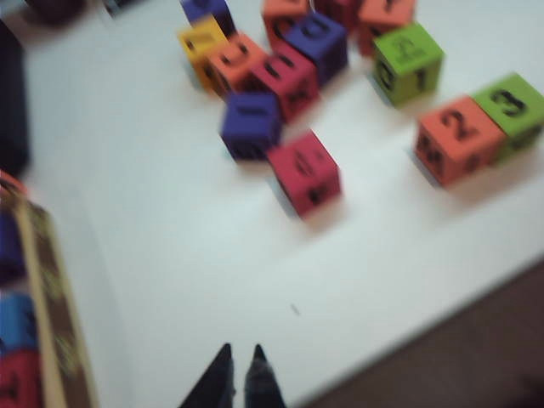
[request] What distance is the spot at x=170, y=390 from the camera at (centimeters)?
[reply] Approx. 34.1cm.
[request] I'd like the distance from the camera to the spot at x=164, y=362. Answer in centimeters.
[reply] Approx. 35.3cm.
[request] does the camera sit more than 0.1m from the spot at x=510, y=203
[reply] Yes.
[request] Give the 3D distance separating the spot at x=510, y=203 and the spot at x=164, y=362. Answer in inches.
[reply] Approx. 13.6in.
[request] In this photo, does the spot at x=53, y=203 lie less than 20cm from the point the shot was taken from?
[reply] No.
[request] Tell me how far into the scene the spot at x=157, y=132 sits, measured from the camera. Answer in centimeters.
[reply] Approx. 47.4cm.
